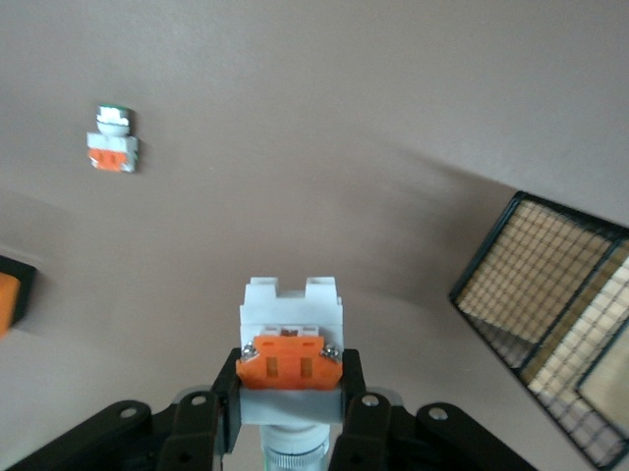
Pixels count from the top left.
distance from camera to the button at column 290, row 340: 13.1 cm
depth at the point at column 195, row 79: 38.4 cm
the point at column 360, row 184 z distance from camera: 43.1 cm
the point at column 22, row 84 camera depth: 37.5 cm
